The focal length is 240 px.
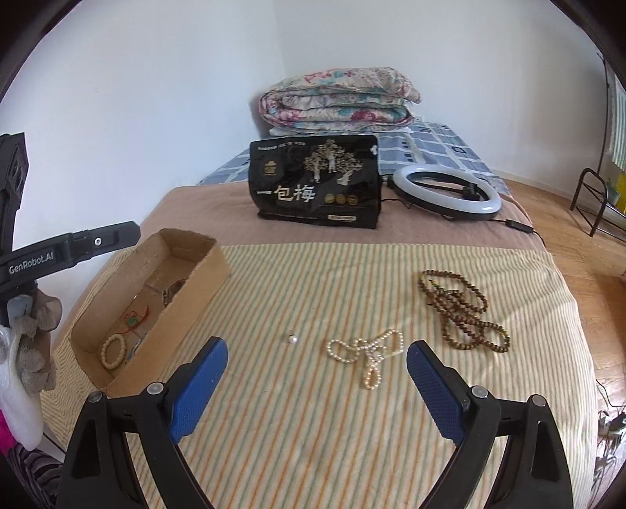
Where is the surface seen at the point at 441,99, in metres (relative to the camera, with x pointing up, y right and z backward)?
(1.060, 0.780, -1.043)

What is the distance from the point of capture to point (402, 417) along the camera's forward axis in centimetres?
18.4

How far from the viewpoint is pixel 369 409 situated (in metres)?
0.195

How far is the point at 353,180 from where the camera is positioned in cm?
35.4

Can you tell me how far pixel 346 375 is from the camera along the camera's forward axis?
0.730ft

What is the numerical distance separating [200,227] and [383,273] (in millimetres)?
383

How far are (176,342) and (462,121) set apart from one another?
5.697ft

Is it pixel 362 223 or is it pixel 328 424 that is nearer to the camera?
pixel 328 424

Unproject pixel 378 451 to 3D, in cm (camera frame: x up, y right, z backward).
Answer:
(-15.8, 5.6, -16.5)

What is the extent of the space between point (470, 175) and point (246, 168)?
2.251 ft

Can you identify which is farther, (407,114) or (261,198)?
(407,114)

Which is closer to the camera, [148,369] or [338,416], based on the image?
[338,416]

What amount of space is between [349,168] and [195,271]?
10.65 inches

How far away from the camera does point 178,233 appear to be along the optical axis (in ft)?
1.146

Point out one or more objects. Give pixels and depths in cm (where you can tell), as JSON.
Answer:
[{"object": "white ring light", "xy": [446, 192]}, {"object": "folded floral quilt", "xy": [338, 98], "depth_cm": 87.1}, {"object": "single pearl", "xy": [292, 338], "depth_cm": 25.5}, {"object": "cream bead bracelet", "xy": [112, 350]}, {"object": "pearl necklace", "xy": [366, 350]}, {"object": "brown bead necklace", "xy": [462, 309]}]

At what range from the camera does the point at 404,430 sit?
0.571 feet

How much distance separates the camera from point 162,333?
0.232 m

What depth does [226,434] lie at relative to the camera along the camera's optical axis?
187 mm
